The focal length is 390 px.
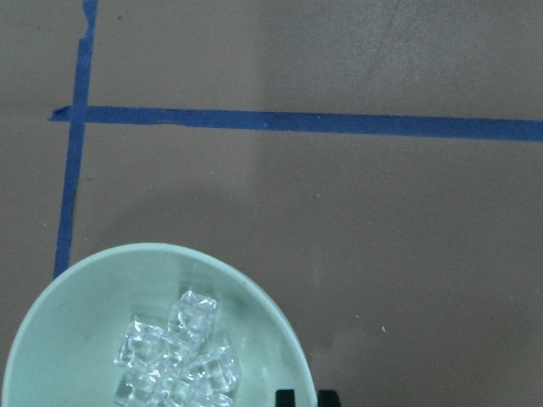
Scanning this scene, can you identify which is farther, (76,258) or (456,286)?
(76,258)

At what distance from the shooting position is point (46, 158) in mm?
233

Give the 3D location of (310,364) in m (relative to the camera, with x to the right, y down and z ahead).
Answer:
(0.019, 0.082, 0.199)

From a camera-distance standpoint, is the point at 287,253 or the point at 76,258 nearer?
the point at 287,253

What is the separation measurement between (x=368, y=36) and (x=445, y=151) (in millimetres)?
71

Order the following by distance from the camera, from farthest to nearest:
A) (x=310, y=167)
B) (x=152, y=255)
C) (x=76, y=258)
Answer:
(x=76, y=258), (x=310, y=167), (x=152, y=255)

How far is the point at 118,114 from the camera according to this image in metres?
0.225

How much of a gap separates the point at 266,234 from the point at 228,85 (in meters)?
0.084

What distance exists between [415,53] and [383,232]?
3.60 inches

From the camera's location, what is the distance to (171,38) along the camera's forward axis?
0.221 meters

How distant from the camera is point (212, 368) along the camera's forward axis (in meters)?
0.199

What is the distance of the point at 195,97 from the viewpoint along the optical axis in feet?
0.711

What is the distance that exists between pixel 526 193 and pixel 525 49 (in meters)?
0.070

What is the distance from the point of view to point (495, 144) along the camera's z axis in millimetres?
188

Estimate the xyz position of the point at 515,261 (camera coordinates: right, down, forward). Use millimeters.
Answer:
(115, 28, 185)

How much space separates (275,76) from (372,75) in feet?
0.165

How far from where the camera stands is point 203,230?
21.3cm

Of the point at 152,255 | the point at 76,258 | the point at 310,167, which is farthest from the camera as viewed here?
the point at 76,258

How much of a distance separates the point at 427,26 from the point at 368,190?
3.43 inches

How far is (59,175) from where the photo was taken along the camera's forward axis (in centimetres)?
23.0

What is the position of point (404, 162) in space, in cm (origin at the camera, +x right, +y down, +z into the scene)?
(6.6, -2.0, 19.6)

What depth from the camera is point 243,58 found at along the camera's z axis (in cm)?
21.3

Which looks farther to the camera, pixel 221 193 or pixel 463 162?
pixel 221 193
